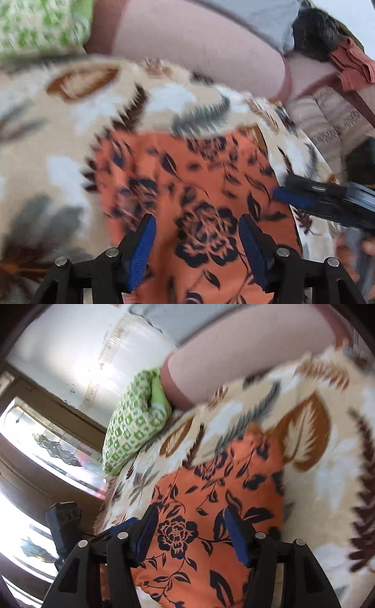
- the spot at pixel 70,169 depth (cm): 17.5
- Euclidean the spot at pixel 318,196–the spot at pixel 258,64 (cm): 53.2
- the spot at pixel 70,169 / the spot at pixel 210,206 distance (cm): 16.1
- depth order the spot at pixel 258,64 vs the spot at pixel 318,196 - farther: spot at pixel 258,64
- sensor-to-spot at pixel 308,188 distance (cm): 19.7
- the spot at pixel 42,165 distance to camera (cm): 15.9
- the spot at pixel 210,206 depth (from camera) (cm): 17.1
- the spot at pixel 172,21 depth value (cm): 39.9
